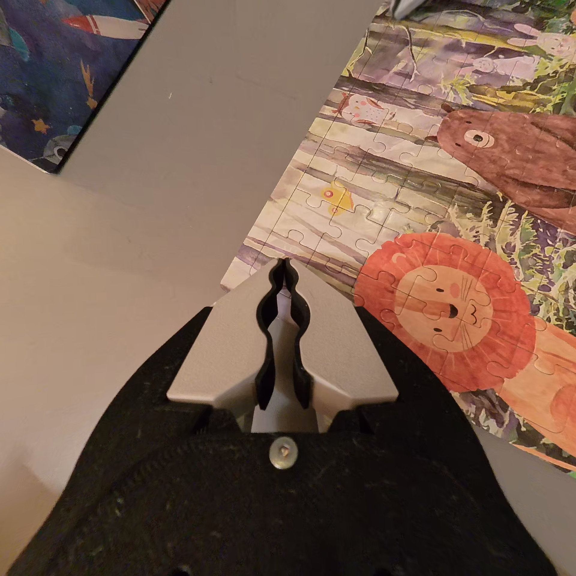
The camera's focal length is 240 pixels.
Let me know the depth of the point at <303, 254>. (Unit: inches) about 6.1 in
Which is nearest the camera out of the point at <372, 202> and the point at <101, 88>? the point at <372, 202>
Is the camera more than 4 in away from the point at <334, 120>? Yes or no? yes
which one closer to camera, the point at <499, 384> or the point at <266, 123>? the point at <499, 384>
